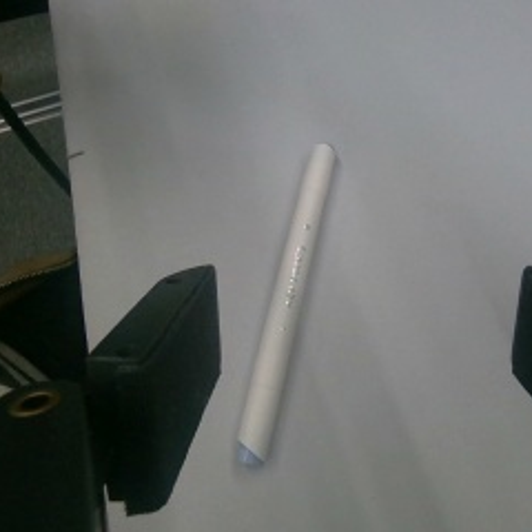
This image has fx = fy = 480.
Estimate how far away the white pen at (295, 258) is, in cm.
21.4
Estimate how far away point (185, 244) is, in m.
0.227
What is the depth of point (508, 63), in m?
0.263
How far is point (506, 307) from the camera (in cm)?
20.6
